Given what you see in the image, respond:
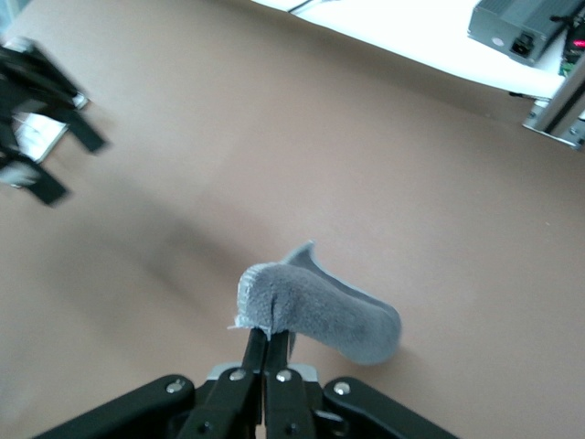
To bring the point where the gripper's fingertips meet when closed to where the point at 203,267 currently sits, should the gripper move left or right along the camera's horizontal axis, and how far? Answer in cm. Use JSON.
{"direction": "left", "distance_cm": 14.1}

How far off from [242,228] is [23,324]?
0.453 metres

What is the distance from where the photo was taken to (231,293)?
562mm

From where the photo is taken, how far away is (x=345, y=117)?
1.994ft

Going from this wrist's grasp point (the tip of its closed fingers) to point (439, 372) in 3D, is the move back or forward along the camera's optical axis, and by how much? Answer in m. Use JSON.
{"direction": "forward", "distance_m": 0.292}

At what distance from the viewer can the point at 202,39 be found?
751 mm

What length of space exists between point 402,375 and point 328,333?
334mm

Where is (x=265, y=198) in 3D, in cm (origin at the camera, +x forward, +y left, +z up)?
(59.8, 4.9, 3.9)

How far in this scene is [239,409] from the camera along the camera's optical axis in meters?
0.100

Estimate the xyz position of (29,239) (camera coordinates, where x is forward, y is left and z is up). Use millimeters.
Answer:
(704, 533, -37)

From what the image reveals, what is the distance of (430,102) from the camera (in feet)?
1.890

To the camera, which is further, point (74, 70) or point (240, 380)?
point (74, 70)

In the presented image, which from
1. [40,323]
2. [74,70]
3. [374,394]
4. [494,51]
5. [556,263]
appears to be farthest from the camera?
[74,70]

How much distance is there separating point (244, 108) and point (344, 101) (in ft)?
0.617

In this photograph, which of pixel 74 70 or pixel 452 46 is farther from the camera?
pixel 74 70

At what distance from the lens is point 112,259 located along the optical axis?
0.639m

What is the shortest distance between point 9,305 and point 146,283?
0.299 meters

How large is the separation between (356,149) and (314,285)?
0.435 m

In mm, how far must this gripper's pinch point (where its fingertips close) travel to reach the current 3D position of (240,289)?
33

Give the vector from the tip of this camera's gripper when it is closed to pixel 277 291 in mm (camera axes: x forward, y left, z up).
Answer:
(9, -2, 25)

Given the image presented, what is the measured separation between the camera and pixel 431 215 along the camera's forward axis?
0.521m

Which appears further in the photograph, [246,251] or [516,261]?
[246,251]

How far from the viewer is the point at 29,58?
375mm

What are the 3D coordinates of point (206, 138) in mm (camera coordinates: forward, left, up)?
(668, 168, 156)

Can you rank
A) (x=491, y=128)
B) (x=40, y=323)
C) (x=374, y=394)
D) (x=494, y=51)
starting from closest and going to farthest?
(x=374, y=394), (x=491, y=128), (x=494, y=51), (x=40, y=323)

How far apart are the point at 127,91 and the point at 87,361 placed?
1.793ft

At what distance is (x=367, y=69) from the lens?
62.5cm
